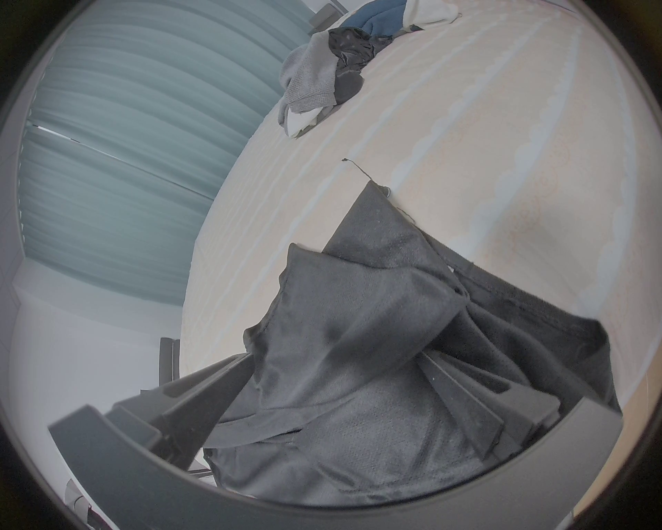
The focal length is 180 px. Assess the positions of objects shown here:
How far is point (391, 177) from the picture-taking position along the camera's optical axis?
0.458ft

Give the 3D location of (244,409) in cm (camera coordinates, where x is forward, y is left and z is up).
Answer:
(18.1, 11.4, -18.9)

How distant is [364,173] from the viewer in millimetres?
161

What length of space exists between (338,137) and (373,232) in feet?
0.56

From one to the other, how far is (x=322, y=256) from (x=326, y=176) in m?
0.11

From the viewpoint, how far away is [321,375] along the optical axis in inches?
4.80

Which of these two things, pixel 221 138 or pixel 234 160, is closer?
pixel 221 138

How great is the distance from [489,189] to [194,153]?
165.9 centimetres

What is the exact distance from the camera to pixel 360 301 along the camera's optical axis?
126 millimetres

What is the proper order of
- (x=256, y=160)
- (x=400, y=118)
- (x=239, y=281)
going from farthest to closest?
(x=256, y=160)
(x=239, y=281)
(x=400, y=118)

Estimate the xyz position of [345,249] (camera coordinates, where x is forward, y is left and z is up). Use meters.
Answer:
(0.148, -0.012, 0.012)

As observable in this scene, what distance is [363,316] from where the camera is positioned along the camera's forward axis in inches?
4.62

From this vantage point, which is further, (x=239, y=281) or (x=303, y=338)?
(x=239, y=281)

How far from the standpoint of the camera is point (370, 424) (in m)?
0.09

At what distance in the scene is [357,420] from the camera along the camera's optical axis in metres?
0.09

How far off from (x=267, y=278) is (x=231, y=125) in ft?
4.74

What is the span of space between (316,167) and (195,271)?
893 mm

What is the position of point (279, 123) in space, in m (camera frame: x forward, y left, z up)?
(0.368, 0.129, 0.357)

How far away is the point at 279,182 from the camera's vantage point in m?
0.30

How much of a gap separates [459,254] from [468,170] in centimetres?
6.2

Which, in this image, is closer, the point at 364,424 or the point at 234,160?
the point at 364,424

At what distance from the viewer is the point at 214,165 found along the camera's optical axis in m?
1.14

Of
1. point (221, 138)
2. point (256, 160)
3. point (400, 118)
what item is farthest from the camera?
point (221, 138)
